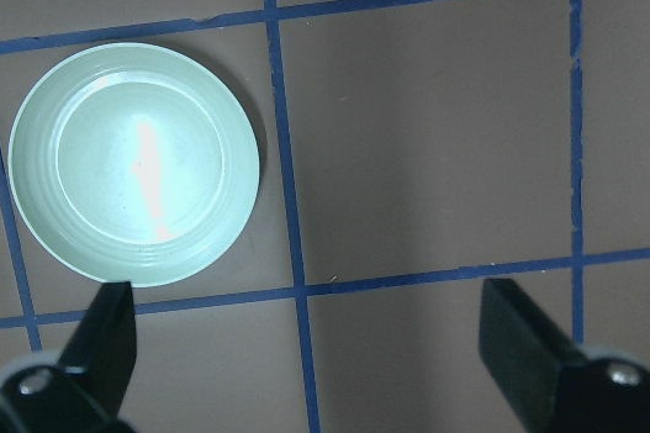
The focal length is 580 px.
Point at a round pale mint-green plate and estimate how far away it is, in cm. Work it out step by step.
Position in the image: (133, 151)
Edges: (9, 164), (258, 164)
Size in the image = 258 - 9 = 249 px
Actual size ~ 19.8 cm
Depth = focal length * actual size / size in the image = 580 * 19.8 / 249 = 46.1 cm
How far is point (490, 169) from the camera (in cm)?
48.0
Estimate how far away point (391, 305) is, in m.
0.504
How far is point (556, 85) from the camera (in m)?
0.466
